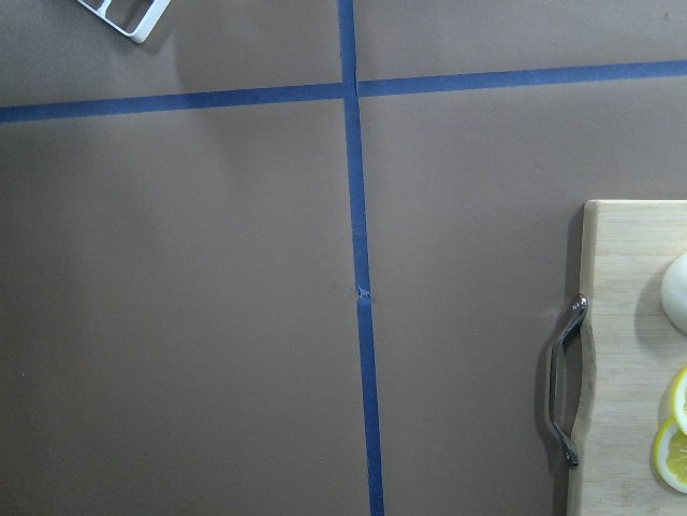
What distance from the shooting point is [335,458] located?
0.349 meters

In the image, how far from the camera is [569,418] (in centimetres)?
34.4

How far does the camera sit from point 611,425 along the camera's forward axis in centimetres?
33.0

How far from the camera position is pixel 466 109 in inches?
12.79

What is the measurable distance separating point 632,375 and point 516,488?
11.1 cm

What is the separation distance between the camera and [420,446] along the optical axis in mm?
347

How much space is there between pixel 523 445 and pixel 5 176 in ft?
1.295

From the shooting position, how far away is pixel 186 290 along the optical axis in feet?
1.107

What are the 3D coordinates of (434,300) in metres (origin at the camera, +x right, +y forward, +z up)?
(0.061, 0.338, -0.027)

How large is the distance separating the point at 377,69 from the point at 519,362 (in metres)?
0.217

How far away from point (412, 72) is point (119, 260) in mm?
230

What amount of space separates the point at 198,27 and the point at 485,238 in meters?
0.232

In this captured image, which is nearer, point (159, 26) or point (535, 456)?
point (159, 26)

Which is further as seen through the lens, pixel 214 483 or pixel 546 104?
pixel 214 483

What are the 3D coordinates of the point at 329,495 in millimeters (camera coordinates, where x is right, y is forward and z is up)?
(-11, 351, -164)

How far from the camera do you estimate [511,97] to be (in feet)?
1.063

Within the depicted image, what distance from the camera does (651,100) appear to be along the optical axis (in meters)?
0.324

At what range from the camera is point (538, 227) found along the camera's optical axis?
332 mm

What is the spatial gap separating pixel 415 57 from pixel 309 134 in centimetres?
8.4

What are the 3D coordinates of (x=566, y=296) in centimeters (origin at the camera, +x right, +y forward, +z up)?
(15.0, 33.7, -2.4)

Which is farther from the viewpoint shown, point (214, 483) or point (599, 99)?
point (214, 483)
